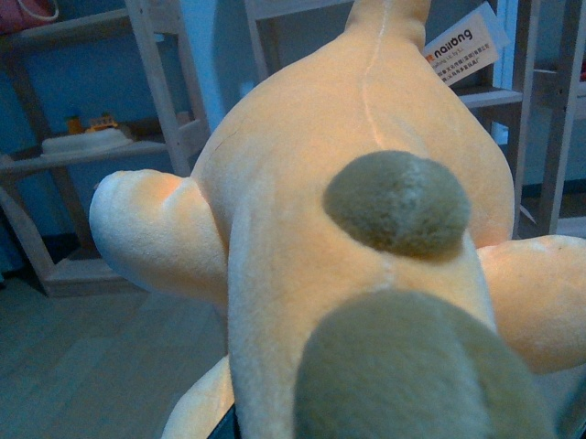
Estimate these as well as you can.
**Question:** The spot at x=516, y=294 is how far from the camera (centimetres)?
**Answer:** 10.3 cm

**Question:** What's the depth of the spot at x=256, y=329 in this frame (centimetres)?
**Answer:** 7.4 cm

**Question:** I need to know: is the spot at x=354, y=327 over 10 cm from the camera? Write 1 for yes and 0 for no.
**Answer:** 0

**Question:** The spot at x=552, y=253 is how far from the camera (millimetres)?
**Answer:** 108 mm

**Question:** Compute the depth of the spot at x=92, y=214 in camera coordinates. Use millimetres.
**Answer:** 122 mm

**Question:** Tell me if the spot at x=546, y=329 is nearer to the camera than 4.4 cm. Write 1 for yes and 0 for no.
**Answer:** 0

